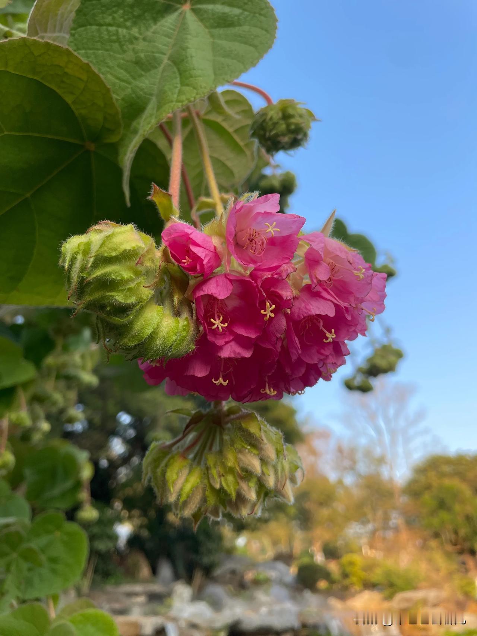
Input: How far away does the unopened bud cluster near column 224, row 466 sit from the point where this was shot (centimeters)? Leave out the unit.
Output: 27.2
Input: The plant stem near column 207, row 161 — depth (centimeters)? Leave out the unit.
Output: 31.0
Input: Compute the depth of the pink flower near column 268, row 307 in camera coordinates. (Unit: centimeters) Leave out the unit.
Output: 23.5
